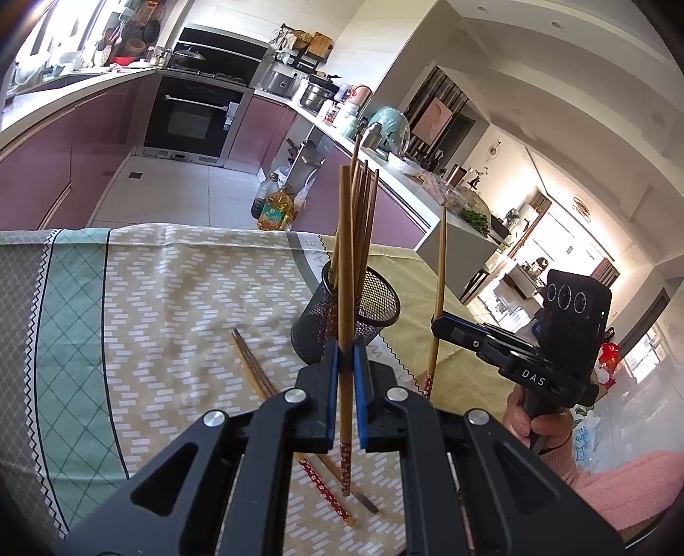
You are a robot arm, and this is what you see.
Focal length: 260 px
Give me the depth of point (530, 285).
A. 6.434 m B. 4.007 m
B
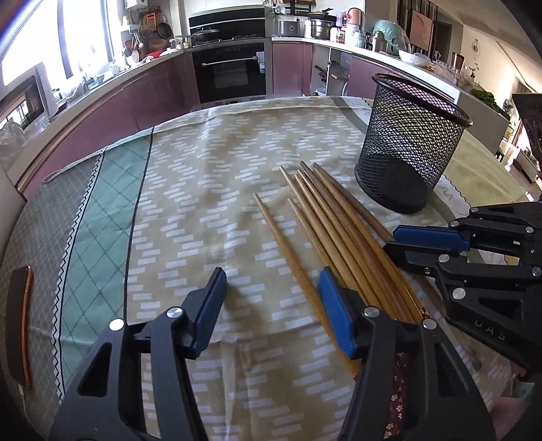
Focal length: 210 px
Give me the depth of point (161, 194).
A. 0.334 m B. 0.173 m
B
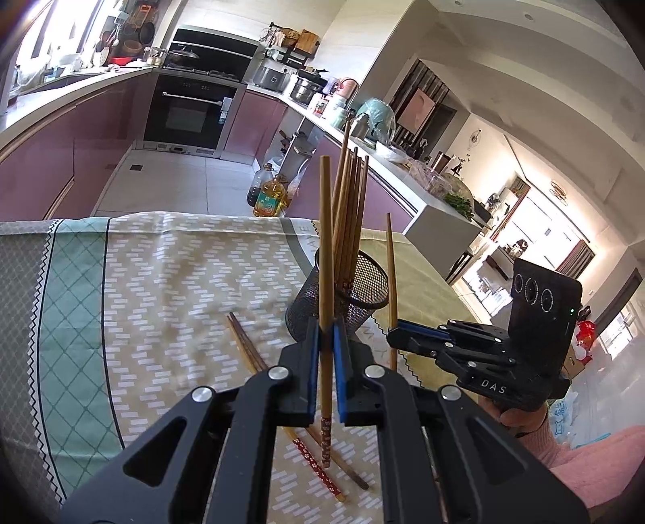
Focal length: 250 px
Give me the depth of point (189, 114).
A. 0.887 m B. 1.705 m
B
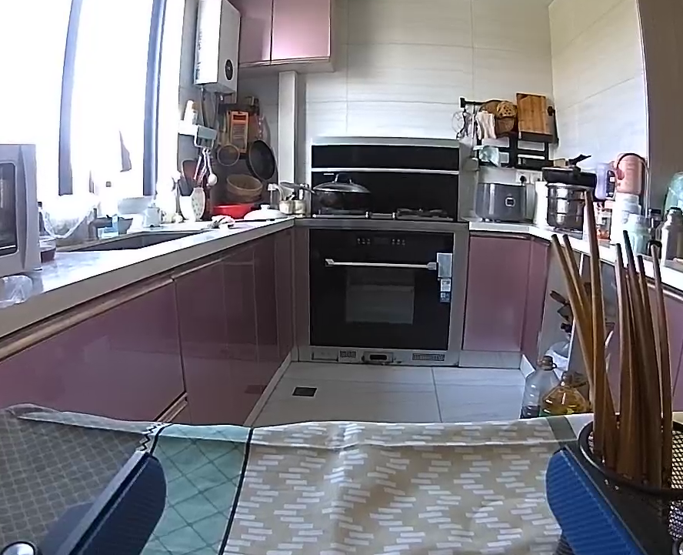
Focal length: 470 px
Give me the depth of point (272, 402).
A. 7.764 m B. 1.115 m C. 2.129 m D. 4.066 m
C
